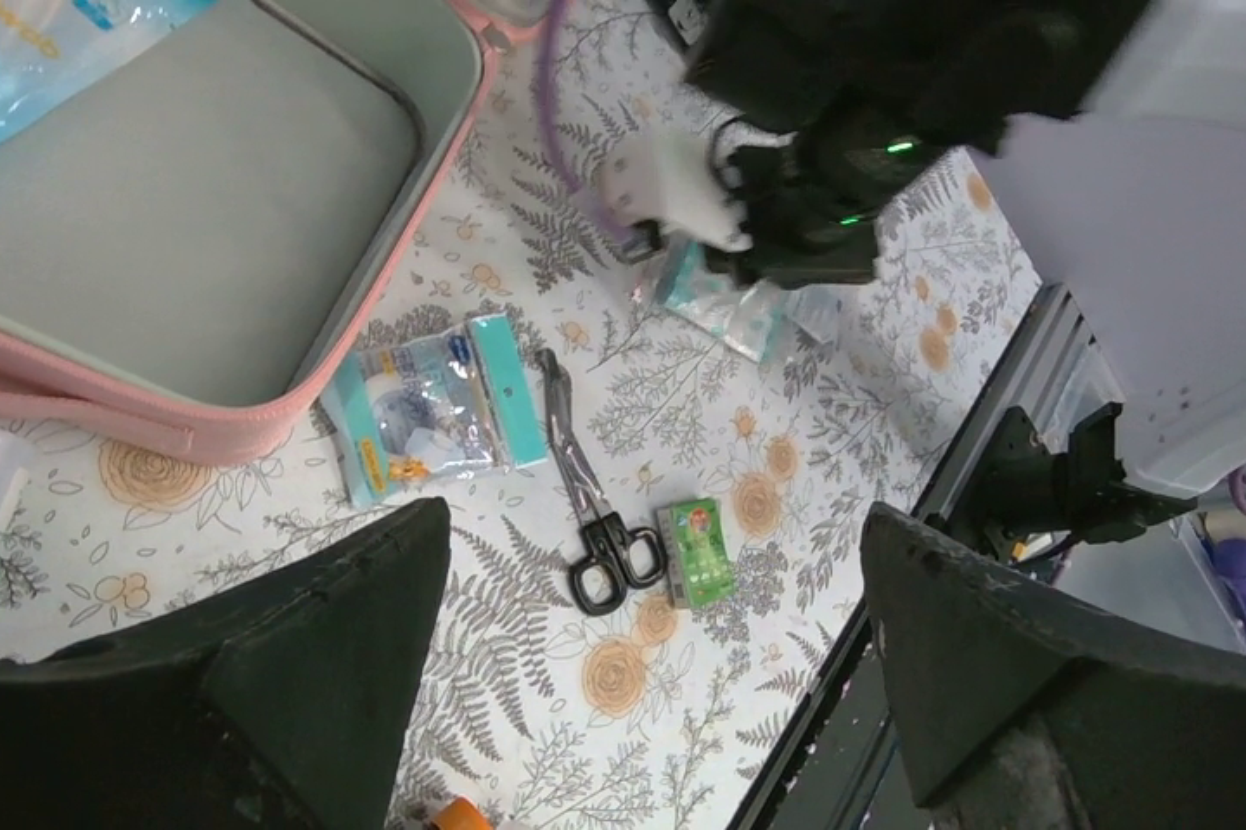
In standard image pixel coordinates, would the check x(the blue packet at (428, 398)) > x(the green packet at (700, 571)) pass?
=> No
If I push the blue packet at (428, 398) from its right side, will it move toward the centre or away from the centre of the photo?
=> Away from the centre
